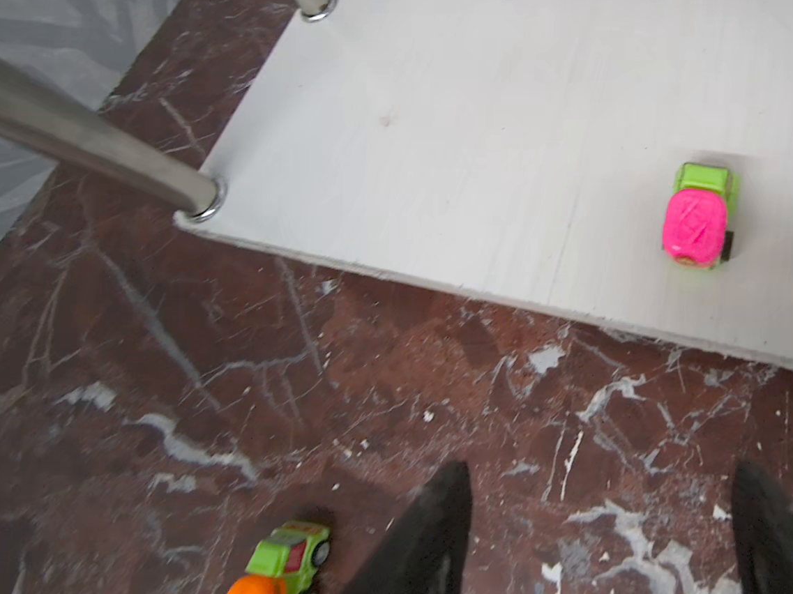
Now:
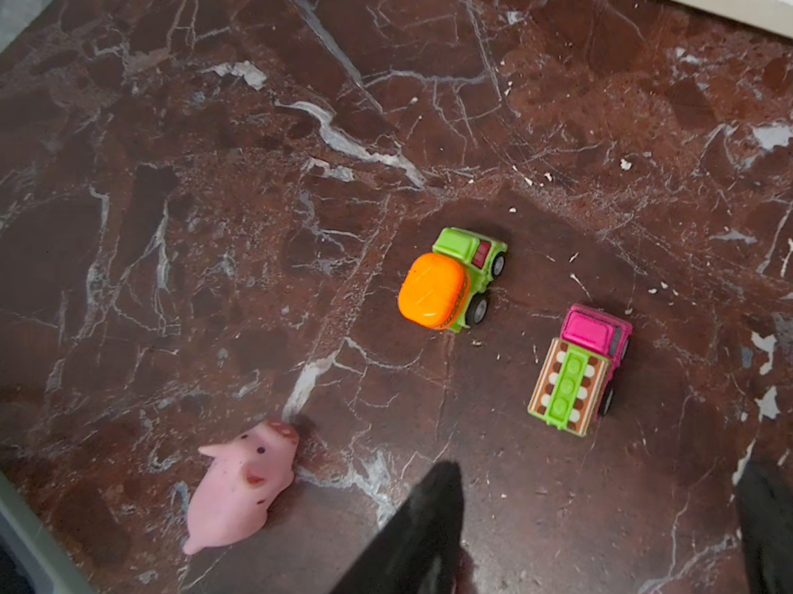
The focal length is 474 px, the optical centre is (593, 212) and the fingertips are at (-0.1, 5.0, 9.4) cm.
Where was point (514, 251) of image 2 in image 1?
[337, 532]
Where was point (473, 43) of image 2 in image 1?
[295, 320]
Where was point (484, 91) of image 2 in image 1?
[306, 368]
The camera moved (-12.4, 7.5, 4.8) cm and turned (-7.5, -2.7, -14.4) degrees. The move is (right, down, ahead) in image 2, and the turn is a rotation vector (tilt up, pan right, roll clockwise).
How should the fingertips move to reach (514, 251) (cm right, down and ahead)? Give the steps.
In image 1: (337, 532)
Lens distortion: small
With the camera's turn undone = (337, 532) rotated by (7.5, 2.7, 14.4) degrees = (323, 380)
Shift in x = 323 - 514 = -191 px
Pixels from centre = 323 - 593 = -270 px
Depth = (focal length × move right - pixels from centre × move ahead) / shift = (474 × (-12.4) - (-270) × 4.8) / (-191) = (-5877.6 - (-1296)) / (-191) = -4581.6 / (-191) = 24.0 cm
Right of the camera ≈ -4.0 cm
Down from the camera ≈ 1.8 cm
Offset = (right, down, depth) - fingertips = (-4.0, 1.8, 24.0) - (-0.1, 5.0, 9.4) = (-3.9, -3.2, 14.6) cm
Between the fingers? no
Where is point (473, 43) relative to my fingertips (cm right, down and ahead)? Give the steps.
In image 1: (295, 320)
Lens distortion: small
With the camera's turn undone = (295, 320) rotated by (7.5, 2.7, 14.4) degrees = (319, 184)
Shift in x = 319 - 473 = -154 px
Pixels from centre = 319 - 593 = -274 px
Depth = (focal length × move right - pixels from centre × move ahead) / shift = (474 × (-12.4) - (-274) × 4.8) / (-154) = (-5877.6 - (-1315.2)) / (-154) = -4562.4 / (-154) = 29.6 cm
Right of the camera ≈ -7.5 cm
Down from the camera ≈ -9.9 cm
Offset = (right, down, depth) - fingertips = (-7.5, -9.9, 29.6) - (-0.1, 5.0, 9.4) = (-7.4, -14.9, 20.2) cm
Between the fingers? no
